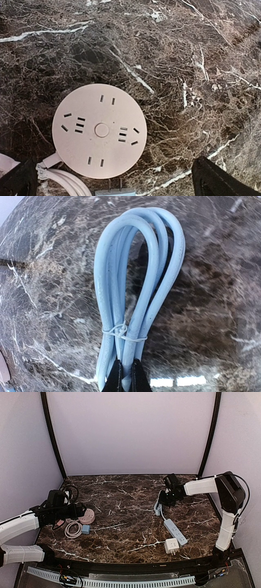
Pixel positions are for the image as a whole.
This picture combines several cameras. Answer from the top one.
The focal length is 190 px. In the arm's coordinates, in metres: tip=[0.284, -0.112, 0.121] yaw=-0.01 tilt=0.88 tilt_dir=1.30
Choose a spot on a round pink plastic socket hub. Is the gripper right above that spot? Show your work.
Round pink plastic socket hub: at (100, 131)
Going straight down, the gripper lands at: (91, 162)
Offset right in the image: about 0.008 m
Offset up in the image: about 0.032 m
Image right, in the arm's axes = (cos(yaw), sin(yaw)) = (cos(-0.01), sin(-0.01)) = (1.000, -0.010)
Image up, in the arm's axes = (-sin(yaw), cos(yaw)) = (0.010, 1.000)
Move = offset right * image right + offset up * image up = 0.008 * (1.000, -0.010) + 0.032 * (0.010, 1.000) = (0.008, 0.032) m
Target = tip + move = (0.284, -0.112) + (0.008, 0.032) = (0.292, -0.080) m
Length of the move = sqrt(0.008^2 + 0.032^2) = 0.033 m
Lined up (within 0.02 m)? 0.033 >= 0.02, so no
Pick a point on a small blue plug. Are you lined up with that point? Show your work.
Small blue plug: at (115, 195)
Going straight down, the gripper lands at: (91, 162)
Offset right in the image: about 0.024 m
Offset up in the image: about -0.037 m
Image right, in the arm's axes = (cos(yaw), sin(yaw)) = (cos(-0.01), sin(-0.01)) = (1.000, -0.010)
Image up, in the arm's axes = (-sin(yaw), cos(yaw)) = (0.010, 1.000)
Move = offset right * image right + offset up * image up = 0.024 * (1.000, -0.010) + (-0.037) * (0.010, 1.000) = (0.024, -0.037) m
Target = tip + move = (0.284, -0.112) + (0.024, -0.037) = (0.308, -0.149) m
Length of the move = sqrt(0.024^2 + (-0.037)^2) = 0.044 m
Lined up (within 0.02 m)? 0.044 >= 0.02, so no
